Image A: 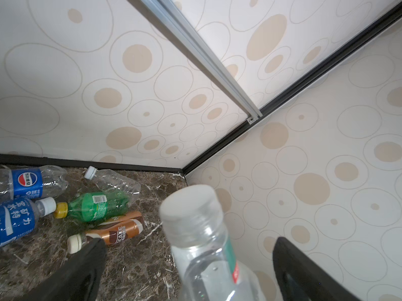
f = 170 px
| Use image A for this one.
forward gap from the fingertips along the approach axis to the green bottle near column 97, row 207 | 23.8cm |
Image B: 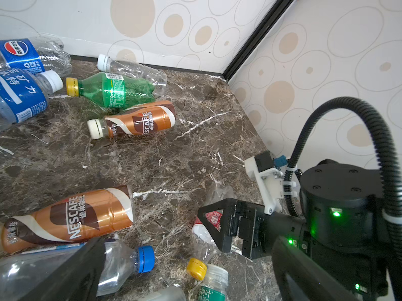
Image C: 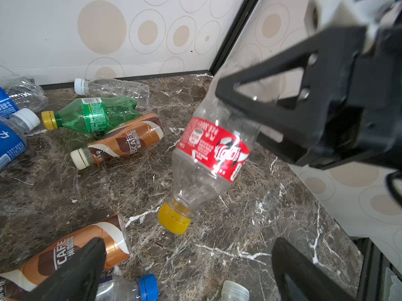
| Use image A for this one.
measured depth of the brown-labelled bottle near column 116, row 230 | 39.8cm |
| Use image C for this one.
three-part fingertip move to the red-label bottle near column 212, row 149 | 2.0cm to the right; 3.0cm up; 5.7cm forward |
